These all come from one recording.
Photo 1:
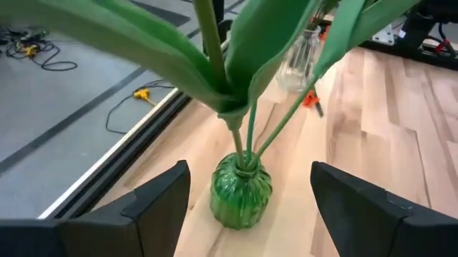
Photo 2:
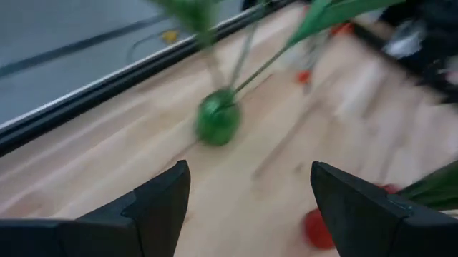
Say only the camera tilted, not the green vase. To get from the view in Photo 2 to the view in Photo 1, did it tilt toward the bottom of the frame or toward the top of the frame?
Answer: Toward the top of the frame
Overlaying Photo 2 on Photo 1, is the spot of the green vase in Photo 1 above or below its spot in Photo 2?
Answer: Below
